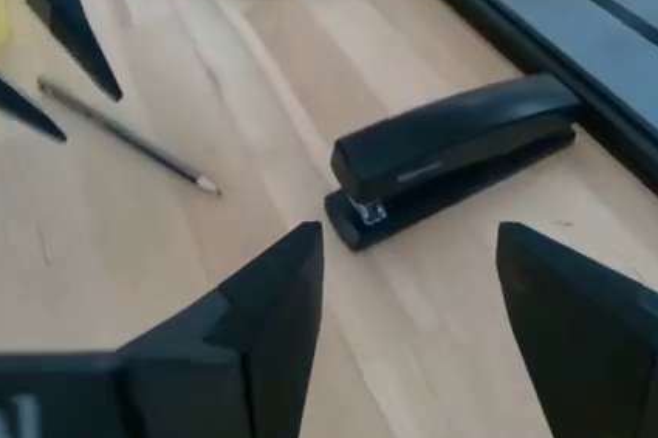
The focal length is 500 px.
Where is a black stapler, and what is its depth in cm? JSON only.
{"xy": [442, 150], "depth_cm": 24.3}
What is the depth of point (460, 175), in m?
0.280
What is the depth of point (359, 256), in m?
0.262
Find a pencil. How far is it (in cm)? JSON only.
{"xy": [180, 169], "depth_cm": 29.9}
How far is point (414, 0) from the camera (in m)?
0.400
